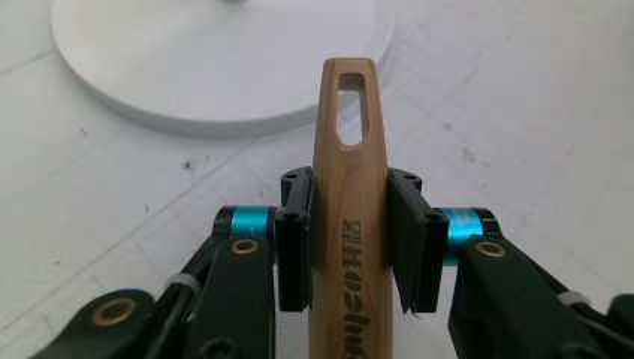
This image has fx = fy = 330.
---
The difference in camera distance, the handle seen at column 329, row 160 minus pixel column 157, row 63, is -0.092m.
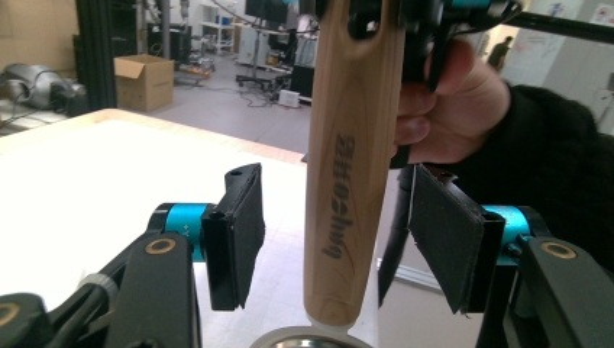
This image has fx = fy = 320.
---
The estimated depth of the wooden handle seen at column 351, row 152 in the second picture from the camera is 0.089m.
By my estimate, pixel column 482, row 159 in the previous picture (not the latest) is 0.180m from the camera.
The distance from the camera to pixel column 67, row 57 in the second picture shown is 2.671m.
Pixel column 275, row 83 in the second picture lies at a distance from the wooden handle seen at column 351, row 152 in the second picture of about 3.836m.
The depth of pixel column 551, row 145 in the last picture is 0.208m.
